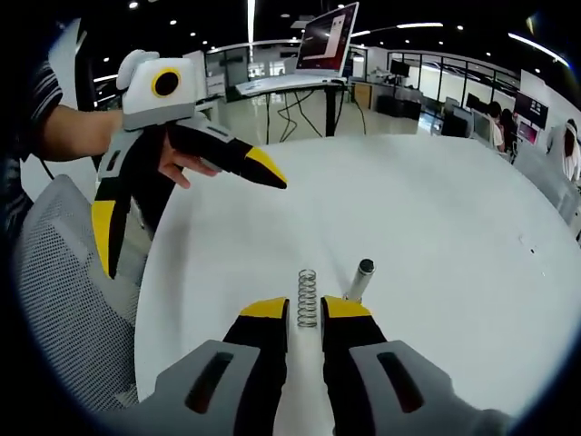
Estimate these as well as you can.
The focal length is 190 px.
Along the camera's viewing axis, the spring at (306, 289) is 15.8 centimeters out.
Between the pin at (360, 278) and pixel (373, 89), the more distant from the lens is pixel (373, 89).
Pixel (334, 225) appears at a camera distance of 22.3 centimeters.
For pixel (304, 155) versus pixel (358, 193), closer to the camera is pixel (358, 193).
